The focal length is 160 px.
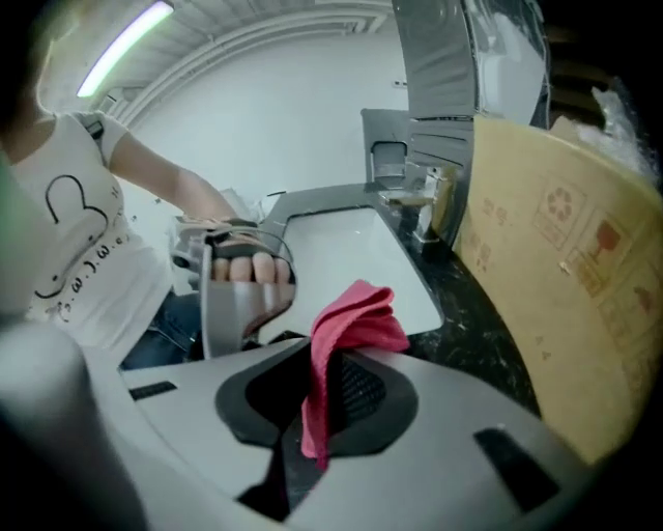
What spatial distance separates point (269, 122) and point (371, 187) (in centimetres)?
187.6

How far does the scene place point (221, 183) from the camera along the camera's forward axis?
1.881 meters

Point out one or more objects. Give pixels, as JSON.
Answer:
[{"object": "cloth", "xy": [352, 324]}]

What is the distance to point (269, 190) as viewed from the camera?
79.98 inches

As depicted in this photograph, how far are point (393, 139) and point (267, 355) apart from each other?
2419 mm

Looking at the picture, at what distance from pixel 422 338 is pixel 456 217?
0.942 feet

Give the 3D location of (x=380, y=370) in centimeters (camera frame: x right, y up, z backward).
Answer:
(2.7, -5.1, -6.5)

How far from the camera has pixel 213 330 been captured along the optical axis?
8.5cm

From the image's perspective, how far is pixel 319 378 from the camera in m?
0.094

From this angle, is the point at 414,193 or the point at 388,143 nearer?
the point at 414,193

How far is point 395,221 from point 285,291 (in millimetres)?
393

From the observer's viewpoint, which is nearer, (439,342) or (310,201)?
(439,342)

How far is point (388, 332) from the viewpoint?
0.342 feet

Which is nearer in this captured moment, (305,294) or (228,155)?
(305,294)

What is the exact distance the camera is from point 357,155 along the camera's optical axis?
1835 millimetres

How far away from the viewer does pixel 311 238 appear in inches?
16.61

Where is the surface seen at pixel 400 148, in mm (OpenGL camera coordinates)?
(1002, 1517, -1659)

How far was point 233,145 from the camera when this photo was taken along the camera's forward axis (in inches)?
62.69
